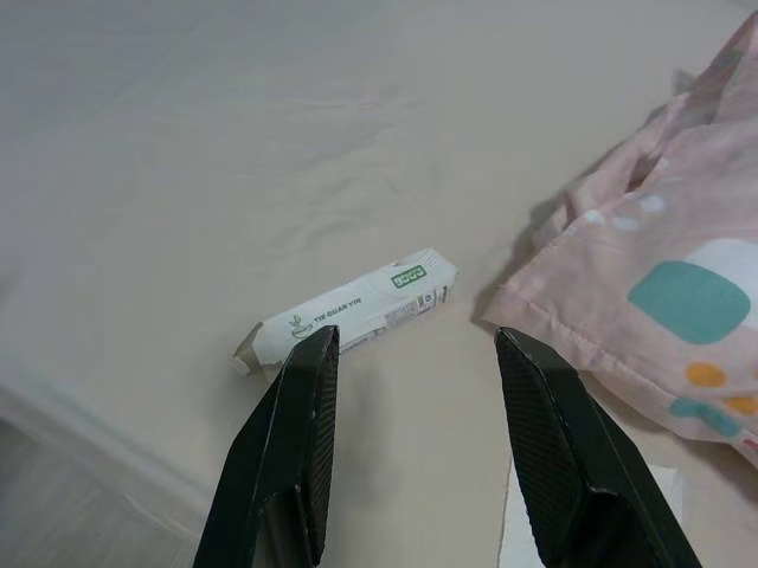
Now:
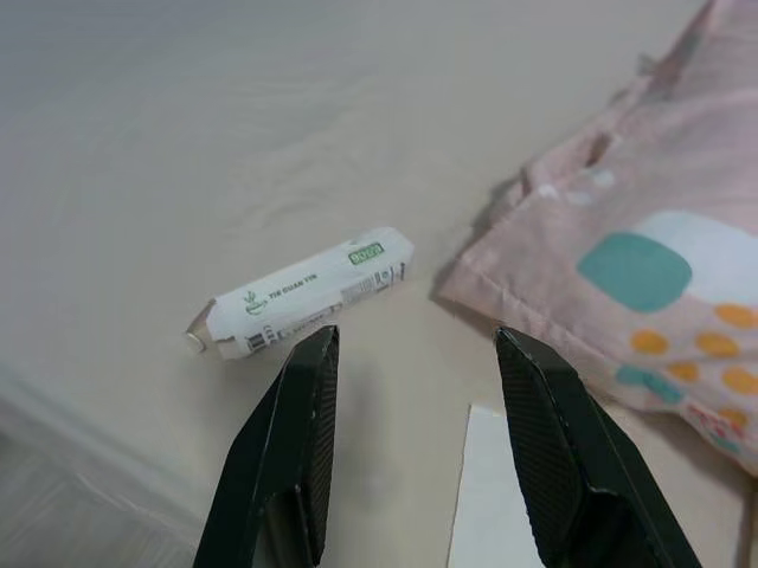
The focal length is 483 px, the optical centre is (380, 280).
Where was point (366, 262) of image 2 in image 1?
[409, 285]
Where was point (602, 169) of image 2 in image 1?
[649, 194]
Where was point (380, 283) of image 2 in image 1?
[423, 306]
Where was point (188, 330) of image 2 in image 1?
[235, 354]
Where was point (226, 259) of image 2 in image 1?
[268, 280]
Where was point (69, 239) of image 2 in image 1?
[113, 259]
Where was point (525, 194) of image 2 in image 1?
[571, 219]
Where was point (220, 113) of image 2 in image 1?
[257, 130]
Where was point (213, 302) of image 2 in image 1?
[260, 325]
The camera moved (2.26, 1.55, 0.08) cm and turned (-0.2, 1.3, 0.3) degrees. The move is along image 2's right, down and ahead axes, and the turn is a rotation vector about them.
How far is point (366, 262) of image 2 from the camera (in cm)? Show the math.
In image 1: (409, 285)
Lens distortion: small
Corrected for the turn = (409, 285) rotated by (0.2, -1.3, -0.3) degrees = (398, 283)
Parallax in x = 398 - 366 = 32 px
Pixels from centre = 398 - 380 = 18 px
Depth = (focal length × move right - pixels from centre × move ahead) / parallax = (483 × 2.26 - 18 × 0.08) / 32 = (1091.58 - 1.44) / 32 = 1090.14 / 32 = 34.1 cm
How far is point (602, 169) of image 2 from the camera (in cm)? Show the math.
In image 1: (649, 194)
Lens distortion: small
Corrected for the turn = (649, 194) rotated by (0.2, -1.3, -0.3) degrees = (635, 192)
Parallax in x = 635 - 602 = 33 px
Pixels from centre = 635 - 380 = 255 px
Depth = (focal length × move right - pixels from centre × move ahead) / parallax = (483 × 2.26 - 255 × 0.08) / 33 = (1091.58 - 20.4) / 33 = 1071.18 / 33 = 32.5 cm
